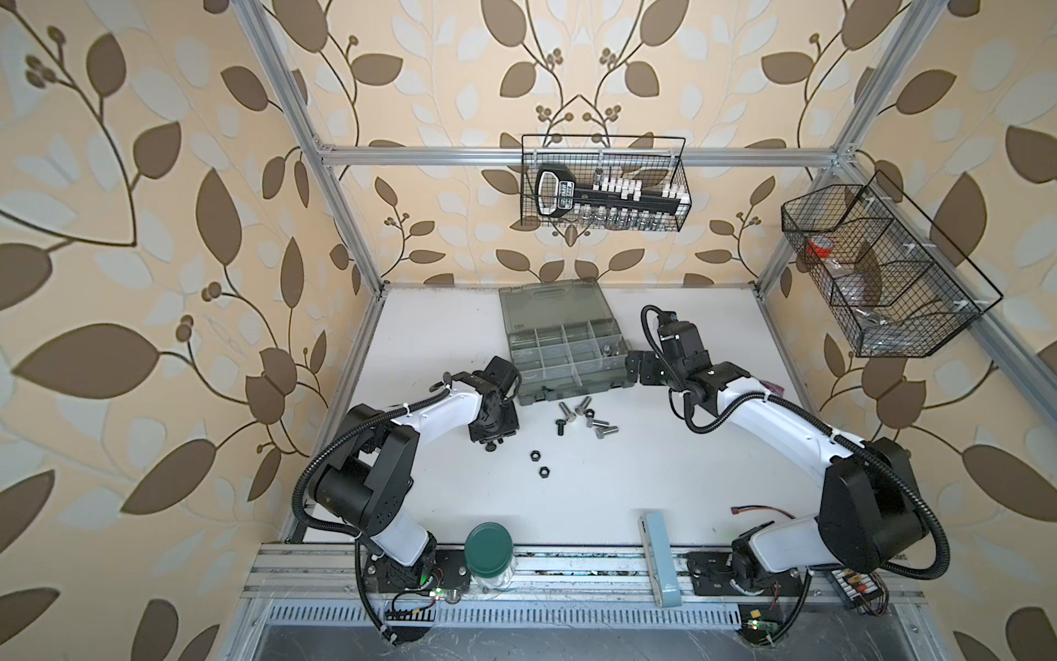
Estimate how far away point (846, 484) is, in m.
0.427
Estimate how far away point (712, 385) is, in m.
0.608
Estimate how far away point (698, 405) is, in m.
0.630
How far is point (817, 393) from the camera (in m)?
1.043
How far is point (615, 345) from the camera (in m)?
1.077
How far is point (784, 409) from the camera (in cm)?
53.3
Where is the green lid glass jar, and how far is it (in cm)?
(488, 540), 69.7 cm
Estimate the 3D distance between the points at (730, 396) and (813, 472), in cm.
13.7
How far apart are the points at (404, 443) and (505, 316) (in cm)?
68.5
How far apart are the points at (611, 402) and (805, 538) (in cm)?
49.0
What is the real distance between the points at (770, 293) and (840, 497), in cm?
93.1
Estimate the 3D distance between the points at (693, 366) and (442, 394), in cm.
40.4
